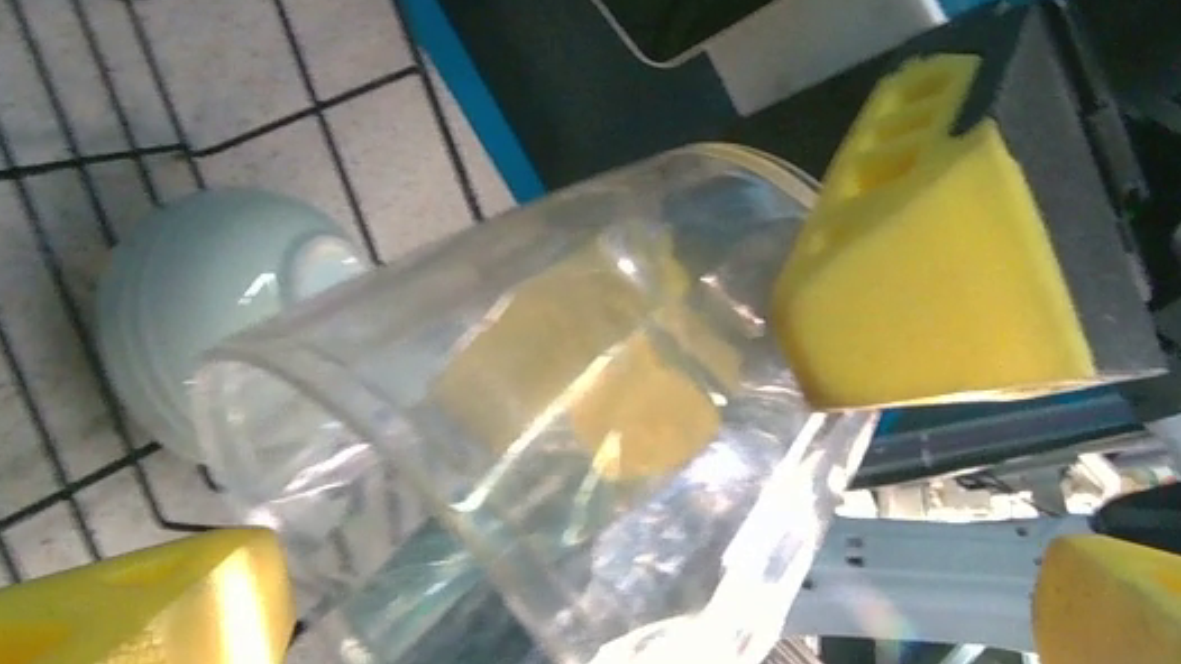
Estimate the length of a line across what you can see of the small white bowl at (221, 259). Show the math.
Actual span ≈ 9.4 cm
Opposite edges: (119, 396), (293, 199)
Span in pixels = √((293 - 119)² + (396 - 199)²) = 263 px
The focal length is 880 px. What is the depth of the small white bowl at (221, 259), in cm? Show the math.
Depth = focal length · actual span / span in pixels = 880 · 9.4 / 263 = 31.5 cm
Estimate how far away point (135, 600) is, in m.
0.073
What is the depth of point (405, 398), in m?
0.082
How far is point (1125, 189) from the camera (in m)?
0.154
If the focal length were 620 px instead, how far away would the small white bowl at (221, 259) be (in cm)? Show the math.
Depth = focal length · actual span / span in pixels = 620 · 9.4 / 263 = 22.2 cm
